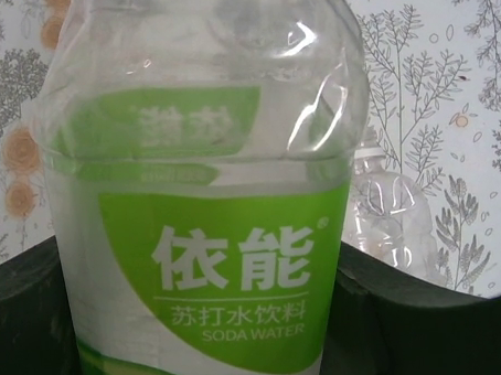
- Any idea how wide the green label @ x=233, y=271 is?
(a) 3.7 cm
(b) 5.8 cm
- a
- When you look at this picture and think about how far things are from the camera, which would you say is nearer, the bottle @ x=387, y=221 or the green label @ x=233, y=271?
(a) the bottle
(b) the green label
- b
